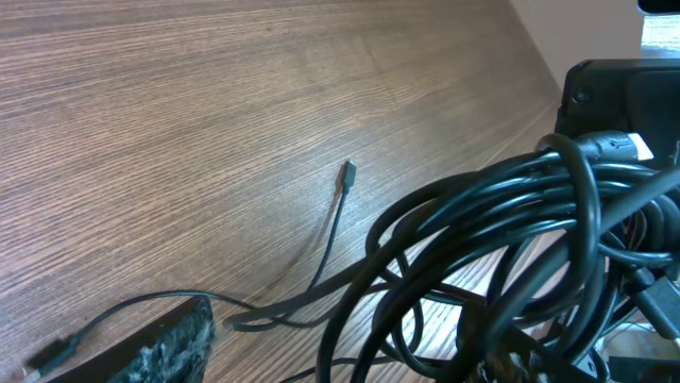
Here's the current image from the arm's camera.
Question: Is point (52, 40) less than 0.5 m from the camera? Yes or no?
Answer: yes

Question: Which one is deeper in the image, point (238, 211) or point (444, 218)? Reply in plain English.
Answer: From the camera's viewpoint, the farther of point (444, 218) and point (238, 211) is point (238, 211).

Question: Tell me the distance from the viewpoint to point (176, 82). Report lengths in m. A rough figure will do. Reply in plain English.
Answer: The camera sees point (176, 82) at a depth of 0.28 m.

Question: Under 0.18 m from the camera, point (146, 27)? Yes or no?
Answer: no

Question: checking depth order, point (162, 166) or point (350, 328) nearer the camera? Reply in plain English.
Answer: Of point (162, 166) and point (350, 328), the camera is closer to point (162, 166).

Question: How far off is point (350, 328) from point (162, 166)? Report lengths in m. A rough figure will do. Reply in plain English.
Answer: Point (350, 328) lies at a distance from point (162, 166) of about 0.20 m.

